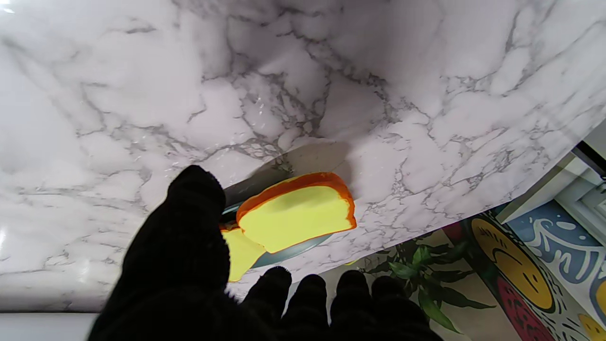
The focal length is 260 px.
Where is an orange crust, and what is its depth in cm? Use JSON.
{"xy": [327, 179], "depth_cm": 19.9}
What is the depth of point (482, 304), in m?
0.676
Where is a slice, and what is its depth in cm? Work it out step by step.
Position in the image: (299, 211)
Endpoints: (241, 228), (350, 194)
Apparent size = sqrt((350 - 241)^2 + (228 - 194)^2) = 114 px
Real size ≈ 9.8 cm
Distance from the camera = focal length * real size / apparent size = 260 * 9.8 / 114 = 22.4 cm
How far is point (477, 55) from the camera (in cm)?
18.2
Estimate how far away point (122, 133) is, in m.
0.152
